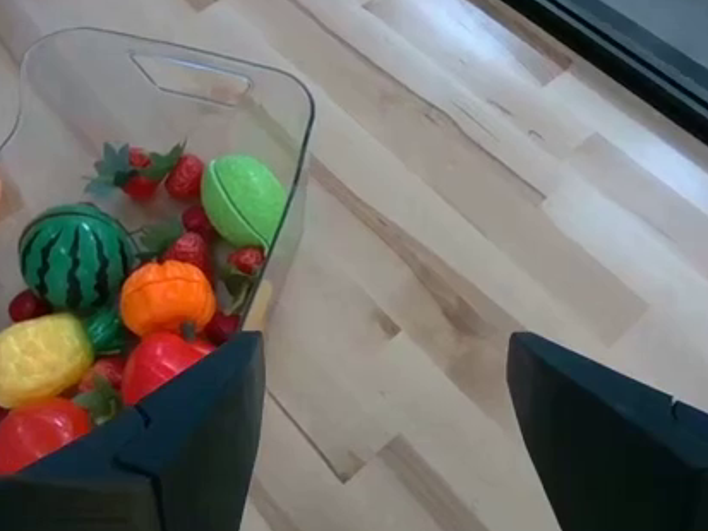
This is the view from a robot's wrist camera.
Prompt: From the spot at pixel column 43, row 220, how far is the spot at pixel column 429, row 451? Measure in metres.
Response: ~0.254 metres

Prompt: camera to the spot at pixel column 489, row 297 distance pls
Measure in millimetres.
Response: It's about 361 millimetres away.

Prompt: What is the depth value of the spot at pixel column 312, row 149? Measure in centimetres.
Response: Approximately 41.0 centimetres.

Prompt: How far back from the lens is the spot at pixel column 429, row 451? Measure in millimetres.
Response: The camera is 320 millimetres from the spot at pixel column 429, row 451.

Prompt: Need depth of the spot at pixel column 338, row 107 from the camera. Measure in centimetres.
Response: The camera is 42.7 centimetres from the spot at pixel column 338, row 107.

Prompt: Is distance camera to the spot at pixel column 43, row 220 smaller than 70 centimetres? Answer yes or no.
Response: Yes

